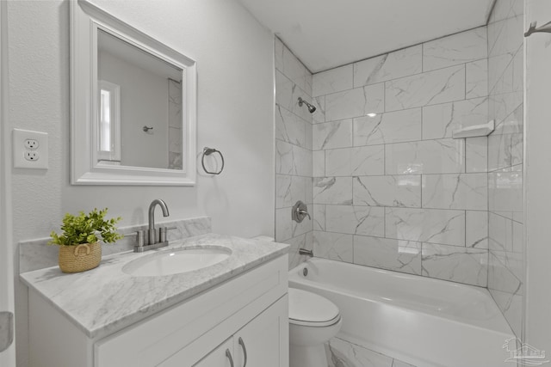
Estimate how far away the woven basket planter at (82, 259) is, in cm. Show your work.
Endpoints: (58, 260), (101, 255)
Physical span: about 13.6 cm
Span in the image = sqrt((101 - 58)^2 + (260 - 255)^2) = 43 px
Focal length: about 240 px
Distance = focal length * physical span / span in the image = 240 * 13.6 / 43 = 75.9 cm
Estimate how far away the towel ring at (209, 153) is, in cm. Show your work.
Endpoints: (212, 148), (212, 175)
Physical span: about 15.5 cm
Span in the image = 175 - 148 = 27 px
Distance = focal length * physical span / span in the image = 240 * 15.5 / 27 = 137.8 cm
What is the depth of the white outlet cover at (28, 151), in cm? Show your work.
Endpoints: (30, 130), (30, 168)
Physical span: about 12.2 cm
Span in the image = 168 - 130 = 38 px
Distance = focal length * physical span / span in the image = 240 * 12.2 / 38 = 77.1 cm
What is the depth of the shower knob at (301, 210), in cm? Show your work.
Endpoints: (300, 200), (300, 223)
Physical span: about 22.1 cm
Span in the image = 223 - 200 = 23 px
Distance = focal length * physical span / span in the image = 240 * 22.1 / 23 = 230.6 cm
